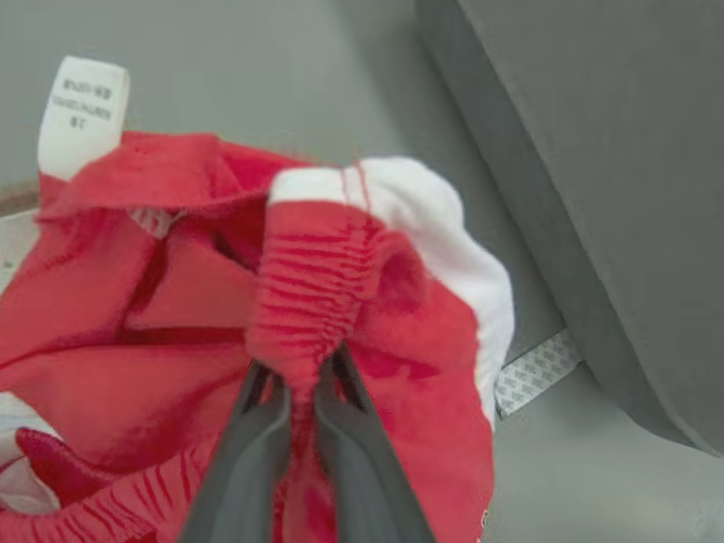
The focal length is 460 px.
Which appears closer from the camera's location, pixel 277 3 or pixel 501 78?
pixel 501 78

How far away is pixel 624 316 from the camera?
381 mm

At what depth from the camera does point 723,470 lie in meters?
0.488

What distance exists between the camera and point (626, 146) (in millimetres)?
347

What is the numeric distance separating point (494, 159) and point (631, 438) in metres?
0.276

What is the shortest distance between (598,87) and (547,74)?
0.041m

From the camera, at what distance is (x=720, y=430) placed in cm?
36.4

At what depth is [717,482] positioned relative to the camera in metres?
0.472

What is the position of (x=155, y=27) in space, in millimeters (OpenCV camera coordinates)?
(-195, -233, 421)

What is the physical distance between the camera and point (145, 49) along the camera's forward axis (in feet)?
1.339

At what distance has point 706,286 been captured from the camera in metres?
0.334

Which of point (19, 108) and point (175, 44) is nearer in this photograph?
point (19, 108)

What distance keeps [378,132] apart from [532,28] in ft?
0.586

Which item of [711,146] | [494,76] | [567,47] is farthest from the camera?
[494,76]

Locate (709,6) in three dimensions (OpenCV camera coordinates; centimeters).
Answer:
(20.0, -15.3, 29.4)

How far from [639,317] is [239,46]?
17.04 inches

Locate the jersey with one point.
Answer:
[143,325]

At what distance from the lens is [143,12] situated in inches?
16.52
